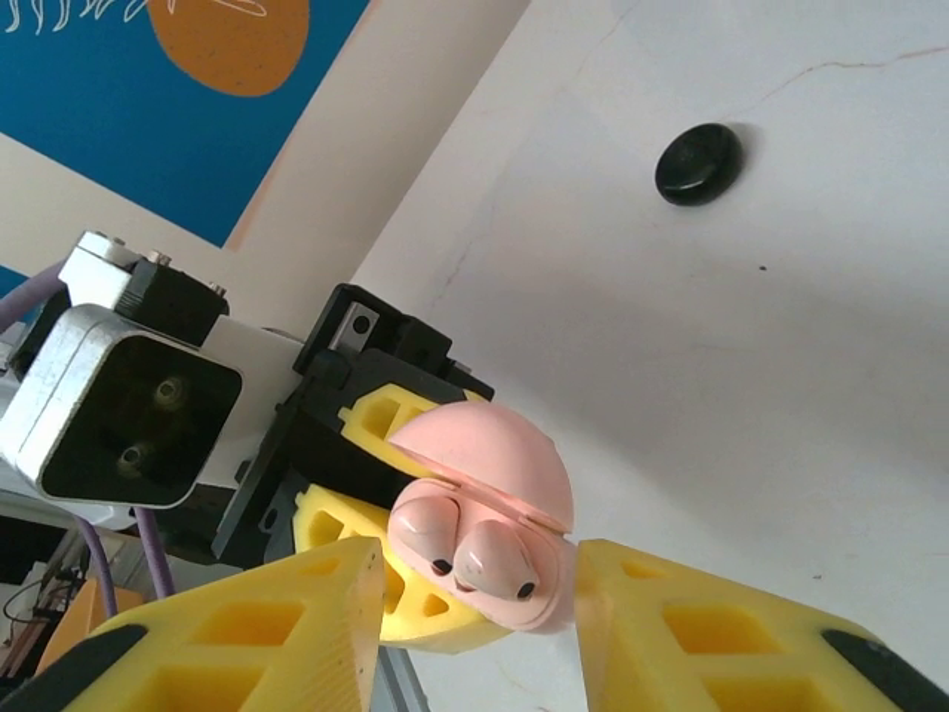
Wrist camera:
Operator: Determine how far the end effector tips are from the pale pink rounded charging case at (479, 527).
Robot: 2.2 centimetres.
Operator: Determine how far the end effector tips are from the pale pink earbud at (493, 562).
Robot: 1.7 centimetres.
